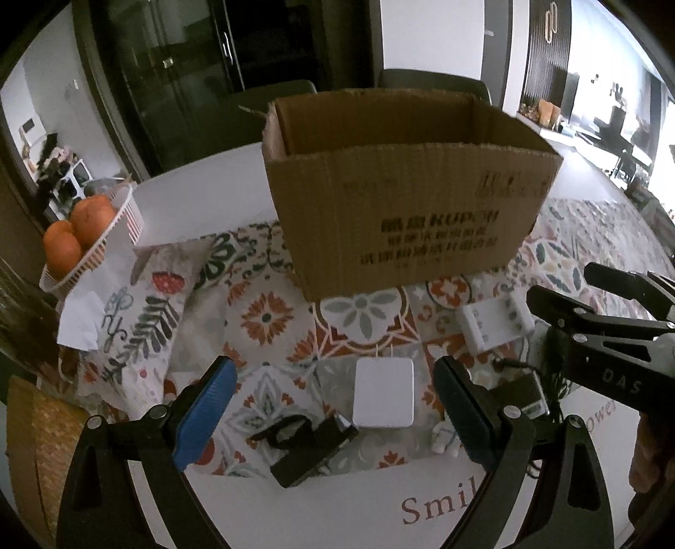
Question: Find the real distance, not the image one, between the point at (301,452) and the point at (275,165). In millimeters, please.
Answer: 180 millimeters

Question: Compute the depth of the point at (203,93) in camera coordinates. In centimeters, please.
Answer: 97.5 centimeters

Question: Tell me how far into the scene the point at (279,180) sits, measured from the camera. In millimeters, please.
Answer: 133 millimeters

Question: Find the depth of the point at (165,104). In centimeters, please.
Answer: 95.4 centimeters

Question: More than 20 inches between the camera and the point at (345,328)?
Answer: no

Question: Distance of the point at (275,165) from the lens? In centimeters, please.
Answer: 12.5 centimeters

